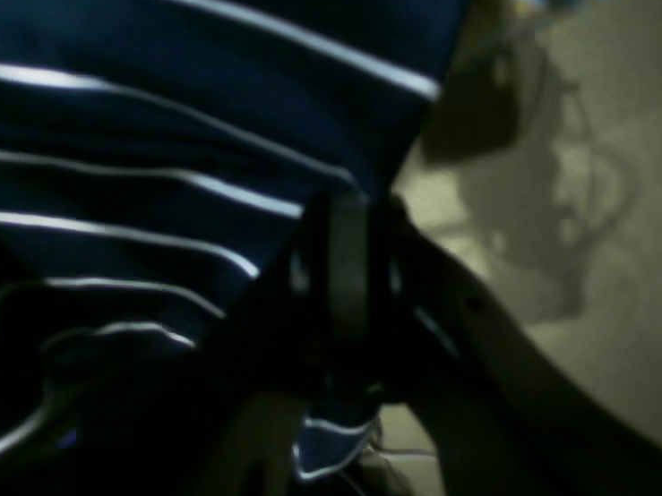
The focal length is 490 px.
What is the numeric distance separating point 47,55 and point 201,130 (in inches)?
1.58

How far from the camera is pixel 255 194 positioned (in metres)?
0.13

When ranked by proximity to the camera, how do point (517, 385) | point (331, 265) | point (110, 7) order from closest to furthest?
1. point (517, 385)
2. point (331, 265)
3. point (110, 7)

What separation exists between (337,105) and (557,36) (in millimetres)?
430

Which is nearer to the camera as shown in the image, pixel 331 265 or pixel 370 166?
pixel 331 265

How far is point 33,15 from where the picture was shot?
0.400 ft

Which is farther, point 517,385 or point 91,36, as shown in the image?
point 91,36

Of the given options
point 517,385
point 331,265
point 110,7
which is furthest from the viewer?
point 110,7

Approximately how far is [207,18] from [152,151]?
3.6 centimetres

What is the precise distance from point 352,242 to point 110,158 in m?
0.07

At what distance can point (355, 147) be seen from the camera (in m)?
0.12

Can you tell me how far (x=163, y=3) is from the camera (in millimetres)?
118

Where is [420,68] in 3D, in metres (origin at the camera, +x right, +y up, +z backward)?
(0.021, 0.042, -0.115)

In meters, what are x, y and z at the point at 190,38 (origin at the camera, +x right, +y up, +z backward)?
(-0.033, 0.049, -0.119)

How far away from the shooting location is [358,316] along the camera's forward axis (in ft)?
0.31

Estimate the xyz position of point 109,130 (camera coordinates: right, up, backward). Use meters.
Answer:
(-0.056, 0.030, -0.129)

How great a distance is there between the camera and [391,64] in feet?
0.38

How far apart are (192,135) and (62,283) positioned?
2.39 inches

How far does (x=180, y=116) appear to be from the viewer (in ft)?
0.41

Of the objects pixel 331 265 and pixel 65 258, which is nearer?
pixel 331 265

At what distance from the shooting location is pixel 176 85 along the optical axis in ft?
0.40

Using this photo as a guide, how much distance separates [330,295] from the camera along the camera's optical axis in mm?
94

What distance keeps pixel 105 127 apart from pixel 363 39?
0.225ft
